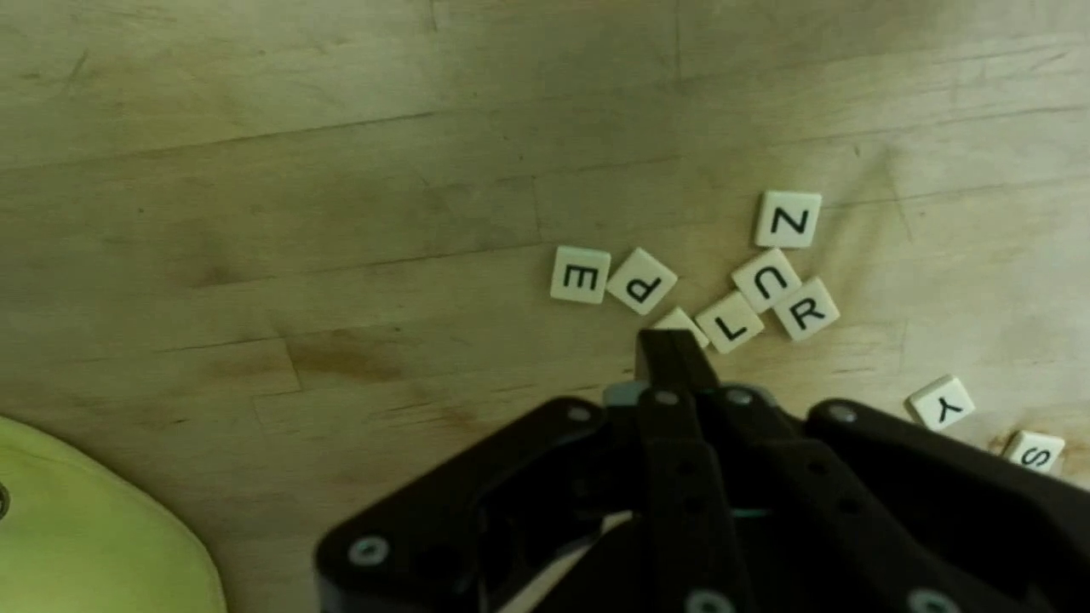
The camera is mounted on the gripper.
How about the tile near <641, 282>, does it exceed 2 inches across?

no

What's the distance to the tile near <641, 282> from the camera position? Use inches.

8.6 inches

